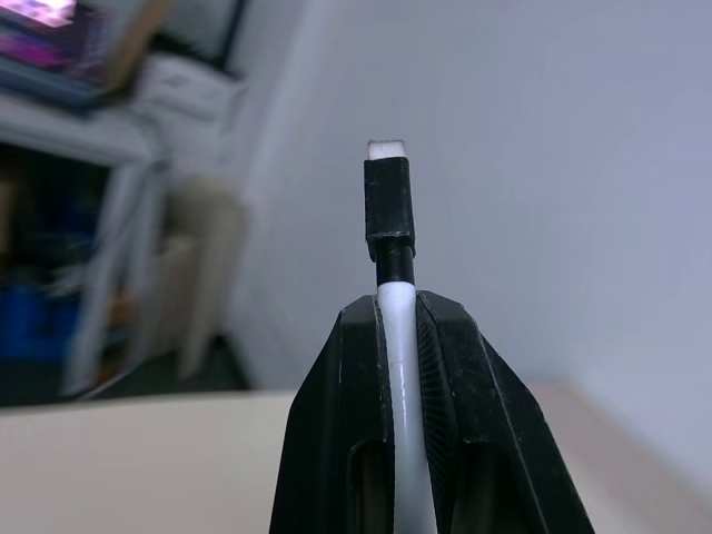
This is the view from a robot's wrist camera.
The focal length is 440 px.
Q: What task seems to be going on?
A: The gripper is holding up a slim white pen-like object.
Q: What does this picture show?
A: A black gripper holds a white pen-like object with a black, pale-tipped end upright, in front of a pale wall and a light tabletop, with a blurry room behind.
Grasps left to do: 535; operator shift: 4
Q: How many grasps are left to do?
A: 535 grasps
Q: Depth-wise, pixel column 148, row 187 or the white marker seen at column 392, row 224: which comes first?
A: the white marker seen at column 392, row 224
Q: What's the z-distance of pixel column 477, row 367 from the camera? Report lengths in m.
A: about 0.069 meters
Q: Is the gap between the camera and pixel column 393, row 165 smaller than 0.079 meters? Reply YES or NO.
A: NO
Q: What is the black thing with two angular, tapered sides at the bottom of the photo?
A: The gripper's jaws
